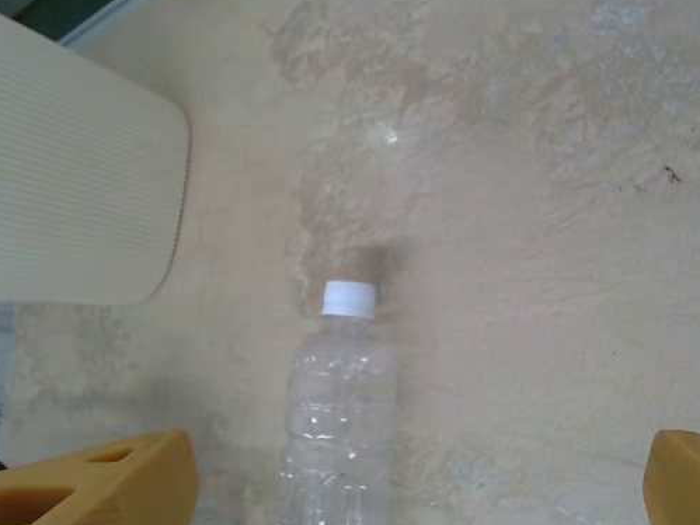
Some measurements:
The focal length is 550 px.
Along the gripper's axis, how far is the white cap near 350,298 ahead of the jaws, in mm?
204 mm
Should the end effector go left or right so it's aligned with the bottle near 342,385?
left
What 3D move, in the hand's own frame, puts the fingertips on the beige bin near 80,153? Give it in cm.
left 26.3 cm, down 4.7 cm and forward 34.1 cm
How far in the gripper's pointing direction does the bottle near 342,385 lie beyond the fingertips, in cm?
16.9 cm
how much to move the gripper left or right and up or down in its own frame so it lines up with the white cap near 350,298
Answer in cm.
left 4.1 cm and down 9.2 cm
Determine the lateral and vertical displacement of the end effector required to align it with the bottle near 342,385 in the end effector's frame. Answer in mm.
left 43 mm and down 127 mm
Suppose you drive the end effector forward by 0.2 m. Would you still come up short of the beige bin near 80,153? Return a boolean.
true
